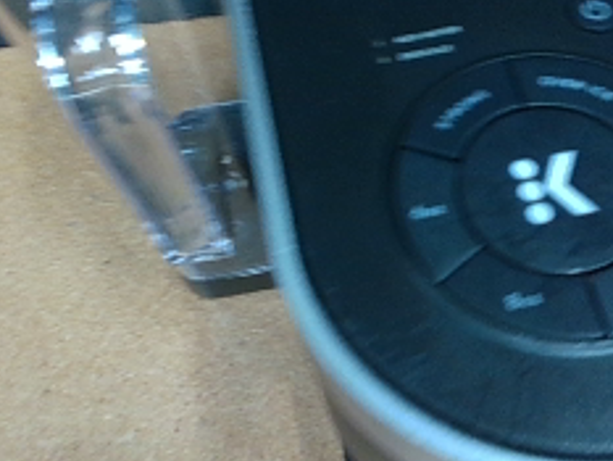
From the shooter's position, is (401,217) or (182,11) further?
(182,11)

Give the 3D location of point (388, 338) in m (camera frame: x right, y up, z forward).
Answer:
(0.016, -0.021, 0.154)

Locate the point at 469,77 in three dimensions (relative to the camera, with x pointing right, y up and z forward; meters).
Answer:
(0.036, 0.034, 0.176)

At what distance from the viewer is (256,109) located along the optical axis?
0.180 meters

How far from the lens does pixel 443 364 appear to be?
151mm

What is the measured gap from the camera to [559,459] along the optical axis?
14.3 cm

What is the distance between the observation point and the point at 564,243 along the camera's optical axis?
157mm

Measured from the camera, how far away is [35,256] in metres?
0.515

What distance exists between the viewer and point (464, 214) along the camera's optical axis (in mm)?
162

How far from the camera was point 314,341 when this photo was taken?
157mm

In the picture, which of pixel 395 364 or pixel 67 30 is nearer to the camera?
pixel 395 364

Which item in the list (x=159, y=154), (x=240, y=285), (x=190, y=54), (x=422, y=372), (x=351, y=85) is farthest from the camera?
(x=240, y=285)

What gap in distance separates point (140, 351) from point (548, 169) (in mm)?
360

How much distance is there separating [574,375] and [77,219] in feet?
1.392

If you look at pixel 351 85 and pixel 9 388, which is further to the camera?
pixel 9 388

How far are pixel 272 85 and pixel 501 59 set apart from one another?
0.052 m

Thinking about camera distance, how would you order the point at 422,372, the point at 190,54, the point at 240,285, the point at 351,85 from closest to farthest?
the point at 422,372 < the point at 351,85 < the point at 190,54 < the point at 240,285

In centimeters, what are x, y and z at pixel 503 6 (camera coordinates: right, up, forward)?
(4.5, 5.1, 18.3)

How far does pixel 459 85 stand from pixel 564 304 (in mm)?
53

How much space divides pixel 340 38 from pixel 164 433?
1.080 ft

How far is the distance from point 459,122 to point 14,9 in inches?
6.10

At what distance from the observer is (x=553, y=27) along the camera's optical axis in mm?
179

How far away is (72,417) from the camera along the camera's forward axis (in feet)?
1.540
